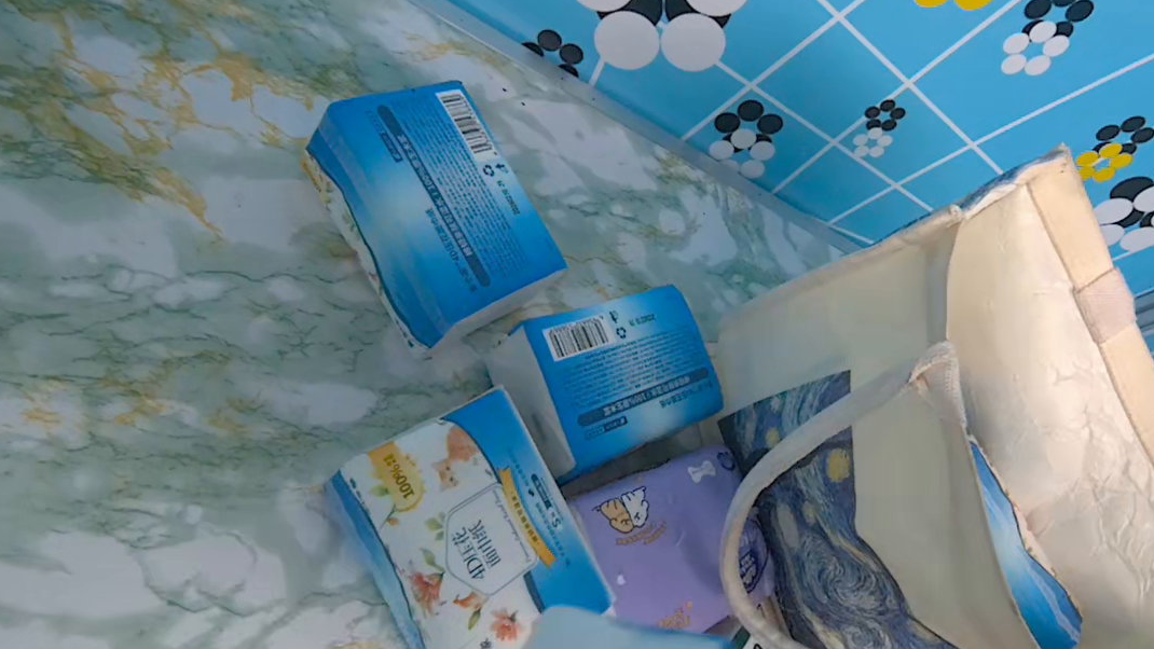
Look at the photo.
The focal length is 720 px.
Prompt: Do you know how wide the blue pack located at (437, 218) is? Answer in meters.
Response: 0.10 m.

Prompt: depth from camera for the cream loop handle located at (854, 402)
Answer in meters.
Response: 0.37 m.

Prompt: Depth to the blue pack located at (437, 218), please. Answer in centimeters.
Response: 42 cm.

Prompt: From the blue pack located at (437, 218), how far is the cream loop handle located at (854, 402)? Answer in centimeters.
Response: 25 cm.

